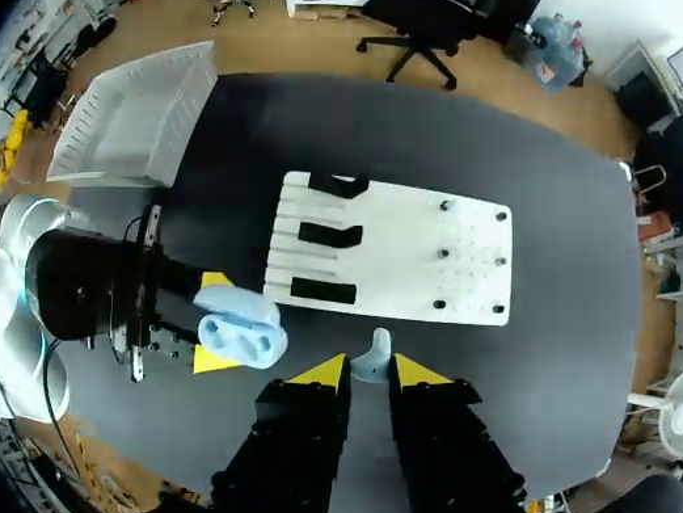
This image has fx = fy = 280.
Measured across, the white board at x=401, y=273 comes to 0.156 m.
